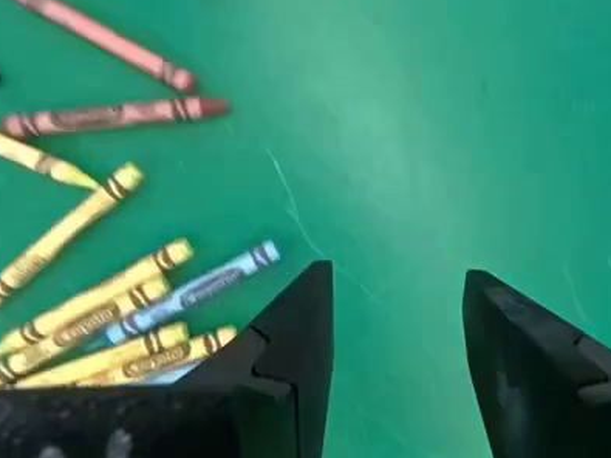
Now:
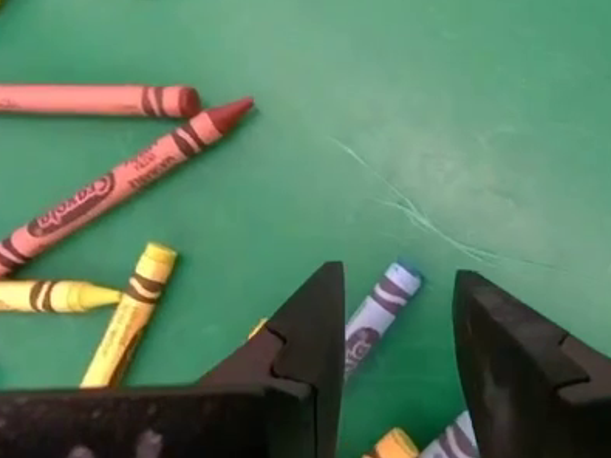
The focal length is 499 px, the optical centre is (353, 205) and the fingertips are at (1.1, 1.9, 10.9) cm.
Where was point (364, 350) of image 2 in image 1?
[233, 280]
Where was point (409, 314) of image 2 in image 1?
[266, 270]
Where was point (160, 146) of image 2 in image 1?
[160, 105]
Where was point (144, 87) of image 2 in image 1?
[164, 60]
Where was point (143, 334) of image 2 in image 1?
[104, 215]
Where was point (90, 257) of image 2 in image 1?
[86, 153]
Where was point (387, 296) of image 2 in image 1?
[259, 257]
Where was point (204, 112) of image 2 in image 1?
[198, 97]
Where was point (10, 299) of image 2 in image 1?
[21, 156]
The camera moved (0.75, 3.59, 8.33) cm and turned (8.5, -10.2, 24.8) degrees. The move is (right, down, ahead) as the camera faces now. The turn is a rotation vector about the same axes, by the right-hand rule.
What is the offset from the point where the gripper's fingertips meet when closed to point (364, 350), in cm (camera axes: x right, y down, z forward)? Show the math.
In image 1: (233, 280)
Lens distortion: small
Without the rotation = (233, 280) rotated by (-8.5, 10.2, -24.8) degrees = (378, 379)
Parallax in y = 379 - 350 = 29 px
Pixels from centre = 379 - 205 = 174 px
Depth = (focal length · move down - pixels from centre · move ahead) / parallax = (499 · 3.59 - 174 · 8.33) / 29 = (1791.41 - 1449.42) / 29 = 341.99 / 29 = 11.8 cm
Right of the camera = (x - centre x) · depth / focal length = (364 - 353) · 11.8 / 499 = 0.3 cm
Down from the camera = (y - centre y) · depth / focal length = (350 - 205) · 11.8 / 499 = 3.4 cm
From the fingertips = (right, down, depth) - fingertips = (0.3, 3.4, 11.8) - (1.1, 1.9, 10.9) = (-0.8, 1.5, 0.9) cm
Is that point where the fingertips would close? maybe
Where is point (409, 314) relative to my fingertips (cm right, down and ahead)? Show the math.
In image 1: (266, 270)
Lens distortion: small
Without the rotation = (266, 270) rotated by (-8.5, 10.2, -24.8) degrees = (404, 357)
Parallax in y = 357 - 314 = 43 px
Pixels from centre = 357 - 205 = 152 px
Depth = (focal length · move down - pixels from centre · move ahead) / parallax = (499 · 3.59 - 152 · 8.33) / 43 = (1791.41 - 1266.16) / 43 = 525.25 / 43 = 12.2 cm
Right of the camera = (x - centre x) · depth / focal length = (409 - 353) · 12.2 / 499 = 1.4 cm
Down from the camera = (y - centre y) · depth / focal length = (314 - 205) · 12.2 / 499 = 2.7 cm
From the fingertips = (right, down, depth) - fingertips = (1.4, 2.7, 12.2) - (1.1, 1.9, 10.9) = (0.3, 0.8, 1.3) cm
Is that point where the fingertips would close? maybe
